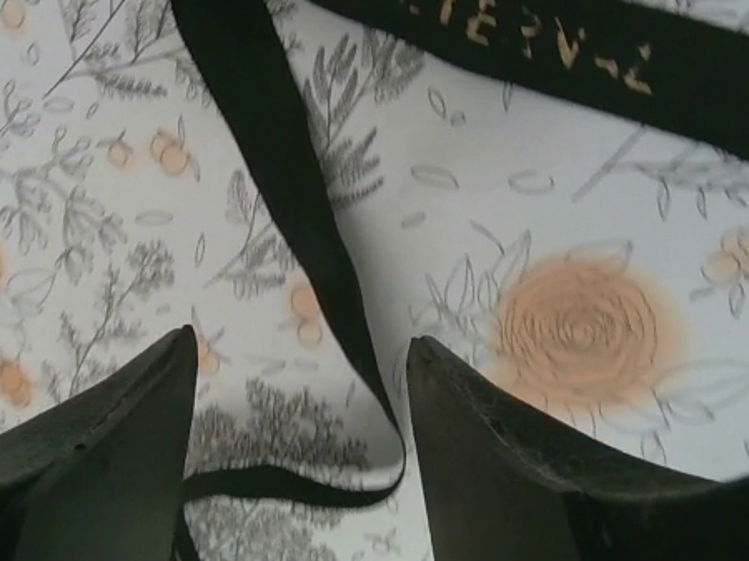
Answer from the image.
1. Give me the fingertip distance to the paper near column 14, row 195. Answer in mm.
About 138 mm from the paper near column 14, row 195.
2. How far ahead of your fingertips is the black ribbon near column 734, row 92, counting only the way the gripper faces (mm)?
41 mm along the approach axis.
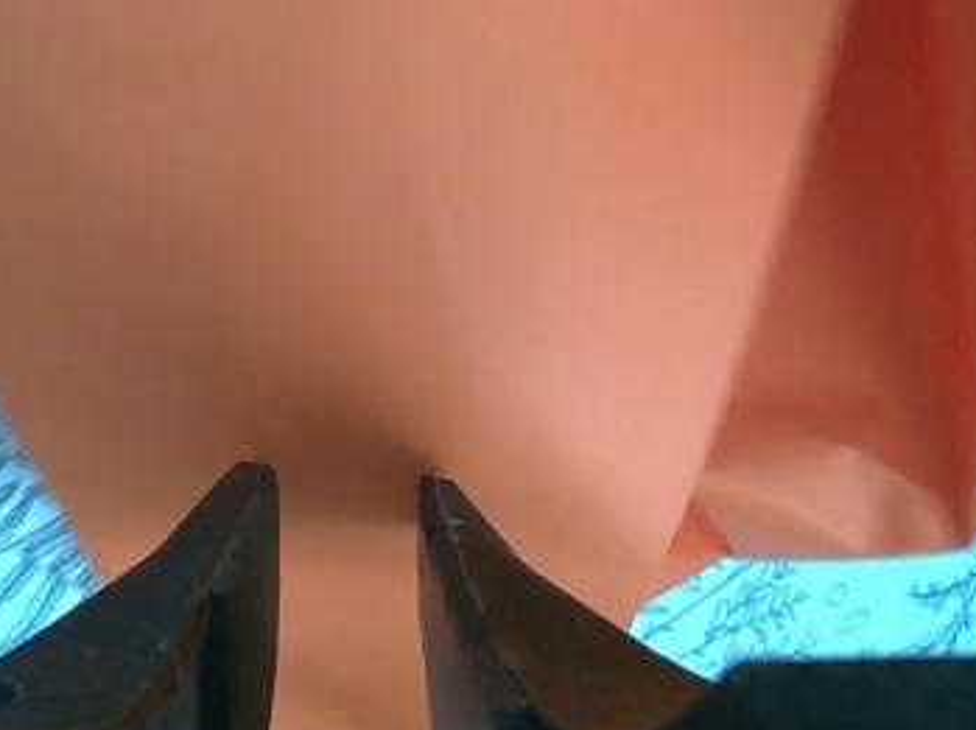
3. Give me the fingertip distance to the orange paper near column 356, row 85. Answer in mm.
About 62 mm from the orange paper near column 356, row 85.
